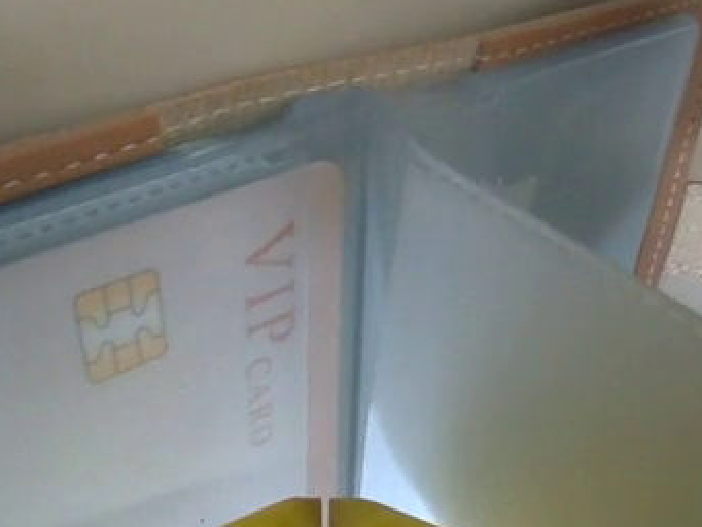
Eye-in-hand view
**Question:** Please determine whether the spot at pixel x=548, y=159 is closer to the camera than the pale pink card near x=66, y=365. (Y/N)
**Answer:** N

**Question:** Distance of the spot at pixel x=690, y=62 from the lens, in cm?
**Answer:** 14cm

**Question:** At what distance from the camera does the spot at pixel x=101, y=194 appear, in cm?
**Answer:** 8cm

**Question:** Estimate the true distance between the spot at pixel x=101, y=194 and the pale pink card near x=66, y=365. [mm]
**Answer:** 19mm

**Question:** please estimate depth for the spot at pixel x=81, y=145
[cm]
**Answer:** 8cm

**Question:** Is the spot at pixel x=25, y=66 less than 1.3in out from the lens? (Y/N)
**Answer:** N

